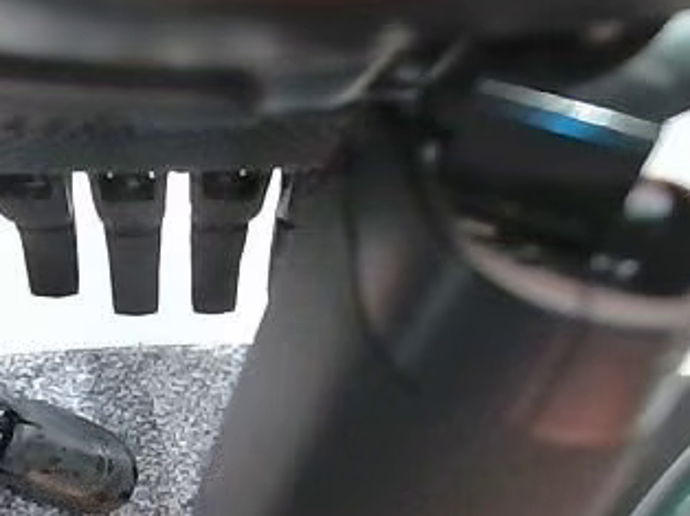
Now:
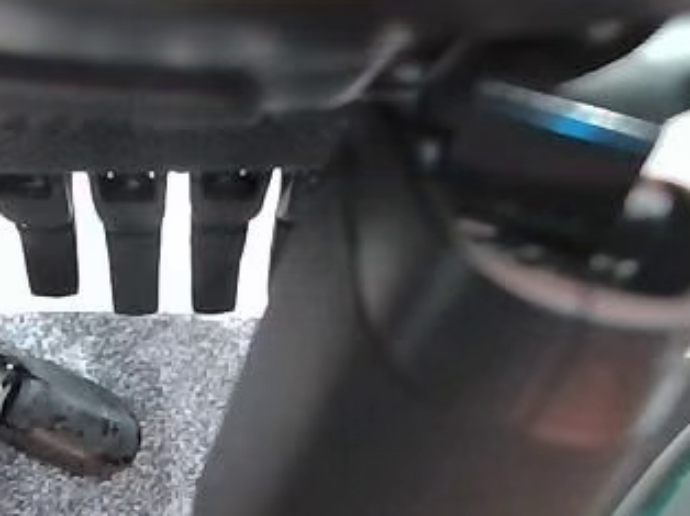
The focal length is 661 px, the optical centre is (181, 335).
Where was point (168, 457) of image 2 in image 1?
[165, 491]
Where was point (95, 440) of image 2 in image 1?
[91, 479]
